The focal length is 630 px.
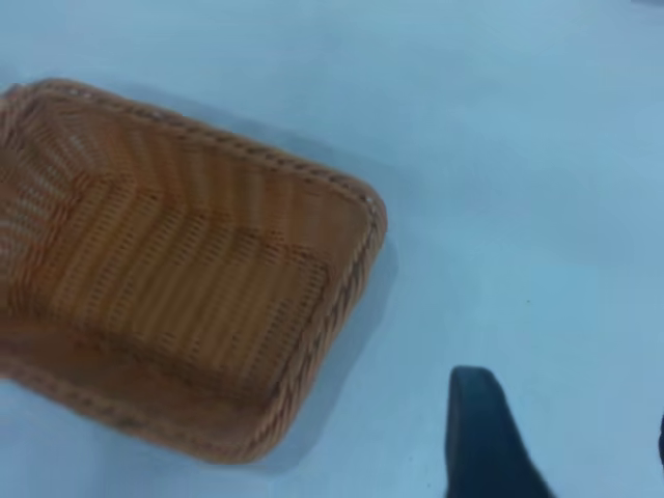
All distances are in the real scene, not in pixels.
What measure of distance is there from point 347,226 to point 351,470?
16.8cm

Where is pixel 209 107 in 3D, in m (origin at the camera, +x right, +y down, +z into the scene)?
(-0.104, -0.130, 0.560)

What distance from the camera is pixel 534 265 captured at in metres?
0.473

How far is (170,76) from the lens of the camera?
578mm

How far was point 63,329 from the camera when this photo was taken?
1.574 feet

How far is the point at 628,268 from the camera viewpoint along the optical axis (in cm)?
46.3

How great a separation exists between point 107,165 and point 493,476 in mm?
492

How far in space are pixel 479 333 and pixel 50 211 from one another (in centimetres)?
35.1

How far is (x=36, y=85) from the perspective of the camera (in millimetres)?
477

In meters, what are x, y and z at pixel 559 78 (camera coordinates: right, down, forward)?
(0.193, -0.146, 0.527)

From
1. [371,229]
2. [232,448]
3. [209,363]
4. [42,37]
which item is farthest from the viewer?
[42,37]

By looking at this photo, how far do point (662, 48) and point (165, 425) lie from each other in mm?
485

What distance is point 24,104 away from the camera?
1.556 ft

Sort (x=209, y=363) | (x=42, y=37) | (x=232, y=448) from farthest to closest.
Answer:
1. (x=42, y=37)
2. (x=209, y=363)
3. (x=232, y=448)

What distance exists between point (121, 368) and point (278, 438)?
0.491ft

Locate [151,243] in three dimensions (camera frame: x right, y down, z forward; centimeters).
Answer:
(-13.9, -0.8, 50.4)

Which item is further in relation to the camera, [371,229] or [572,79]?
[572,79]

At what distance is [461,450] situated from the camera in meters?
0.094

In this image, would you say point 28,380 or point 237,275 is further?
point 237,275

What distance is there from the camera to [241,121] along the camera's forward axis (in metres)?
0.551

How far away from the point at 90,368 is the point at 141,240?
0.116 meters

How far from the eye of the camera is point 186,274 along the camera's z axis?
1.610 feet

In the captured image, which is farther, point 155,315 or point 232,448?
point 155,315
